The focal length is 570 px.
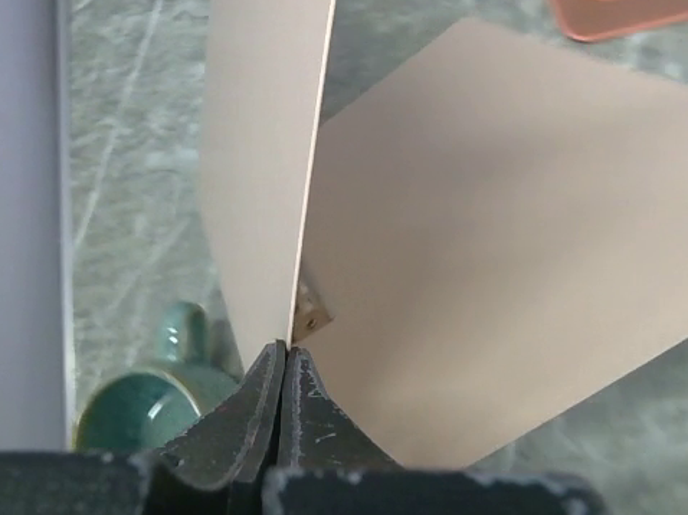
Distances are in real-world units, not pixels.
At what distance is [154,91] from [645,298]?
41.1cm

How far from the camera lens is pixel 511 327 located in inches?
8.62

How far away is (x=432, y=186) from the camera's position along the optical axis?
0.997ft

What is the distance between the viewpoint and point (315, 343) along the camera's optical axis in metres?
0.249

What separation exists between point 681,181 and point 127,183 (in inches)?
15.25

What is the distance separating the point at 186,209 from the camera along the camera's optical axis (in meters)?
0.443

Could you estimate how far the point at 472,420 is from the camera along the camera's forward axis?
0.641ft

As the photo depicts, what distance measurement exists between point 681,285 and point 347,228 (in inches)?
6.17

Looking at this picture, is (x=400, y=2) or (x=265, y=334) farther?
(x=400, y=2)

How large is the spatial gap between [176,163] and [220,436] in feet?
1.324

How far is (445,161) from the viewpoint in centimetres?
31.3

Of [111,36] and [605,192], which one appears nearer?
[605,192]

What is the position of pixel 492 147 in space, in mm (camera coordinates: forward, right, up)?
(307, 79, 58)

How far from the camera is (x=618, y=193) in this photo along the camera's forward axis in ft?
0.820

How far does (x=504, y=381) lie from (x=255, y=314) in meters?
0.093

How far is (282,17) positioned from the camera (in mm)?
156

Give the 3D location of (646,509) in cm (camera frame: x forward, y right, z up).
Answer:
(33.5, 18.1, -15.1)

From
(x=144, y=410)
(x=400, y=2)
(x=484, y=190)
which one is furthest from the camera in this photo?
(x=400, y=2)

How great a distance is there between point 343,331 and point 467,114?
161mm

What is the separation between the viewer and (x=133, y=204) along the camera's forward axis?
1.489 ft

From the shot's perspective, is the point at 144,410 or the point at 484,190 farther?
the point at 144,410

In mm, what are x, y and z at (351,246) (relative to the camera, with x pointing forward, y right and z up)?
(292, 4, 5)

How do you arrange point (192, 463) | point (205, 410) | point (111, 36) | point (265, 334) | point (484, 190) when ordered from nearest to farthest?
point (192, 463) → point (265, 334) → point (484, 190) → point (205, 410) → point (111, 36)
